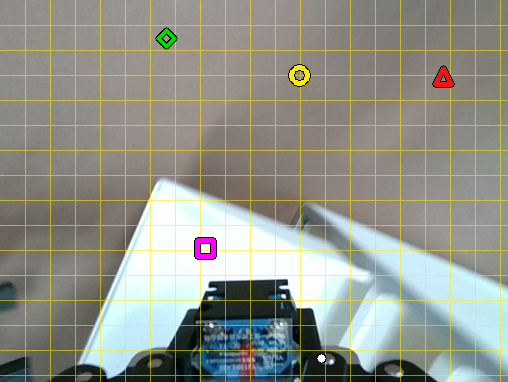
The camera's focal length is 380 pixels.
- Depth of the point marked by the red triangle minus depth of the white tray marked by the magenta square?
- Around 8 cm, I think.
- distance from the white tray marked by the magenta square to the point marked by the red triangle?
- ~29 cm
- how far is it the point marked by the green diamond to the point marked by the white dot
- My estimate is 28 cm.
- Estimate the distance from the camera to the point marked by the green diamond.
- It's 31 cm away.
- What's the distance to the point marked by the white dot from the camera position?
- 12 cm from the camera.
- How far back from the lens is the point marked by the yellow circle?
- Estimated at 34 cm.
